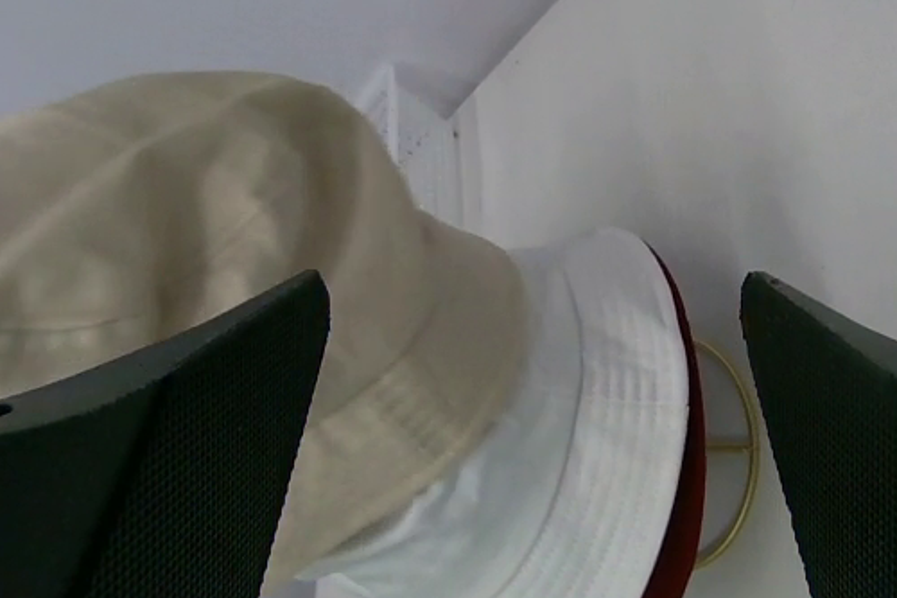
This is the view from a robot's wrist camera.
Question: Suppose the frame were flipped horizontally; would the beige hat located at (130, 207) then be rightward of the brim located at (589, 566)?
Answer: yes

Question: Starting at the beige hat located at (130, 207) in the picture, which horizontal direction leads toward the brim located at (589, 566), left or right?
Answer: right

